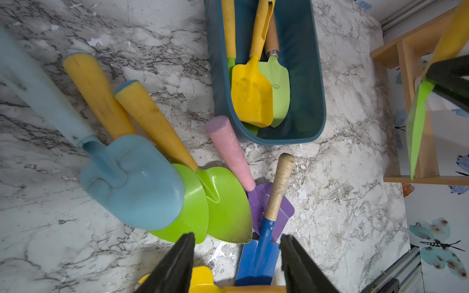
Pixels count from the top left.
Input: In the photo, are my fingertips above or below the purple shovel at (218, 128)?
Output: The fingertips appear below the purple shovel at (218, 128) in the photo.
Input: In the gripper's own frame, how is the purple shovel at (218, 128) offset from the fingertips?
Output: The TCP reaches the purple shovel at (218, 128) after a tool-frame translation of 1.6 cm left, 3.4 cm up and 8.5 cm forward.
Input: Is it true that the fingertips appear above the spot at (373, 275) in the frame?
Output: Yes.
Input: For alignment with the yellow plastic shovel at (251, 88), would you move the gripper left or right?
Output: For alignment with the yellow plastic shovel at (251, 88), the direction of travel is right.
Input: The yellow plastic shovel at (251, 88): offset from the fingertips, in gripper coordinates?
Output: The fingertips will meet the yellow plastic shovel at (251, 88) after a gripper-frame move of 2.3 cm right, 5.3 cm up and 19.9 cm forward.
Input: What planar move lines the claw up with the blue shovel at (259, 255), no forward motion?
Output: For a straight-on approach to the blue shovel at (259, 255), shift the end effector 3.2 cm right and 13.7 cm down.
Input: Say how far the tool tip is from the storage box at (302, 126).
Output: From the fingertips, the distance to the storage box at (302, 126) comes to 21.5 cm.
